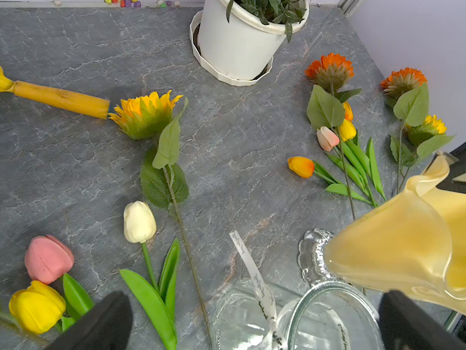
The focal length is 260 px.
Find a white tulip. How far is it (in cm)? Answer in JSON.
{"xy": [140, 225], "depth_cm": 29.8}
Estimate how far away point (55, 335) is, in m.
0.261
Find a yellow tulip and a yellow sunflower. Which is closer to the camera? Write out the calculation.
Yellow tulip: pixel (36, 304), depth ≈ 23.8 cm
Yellow sunflower: pixel (142, 118), depth ≈ 32.6 cm
Depths: 23.8 < 32.6
Answer: yellow tulip
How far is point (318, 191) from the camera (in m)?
0.464
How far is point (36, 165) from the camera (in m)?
0.308
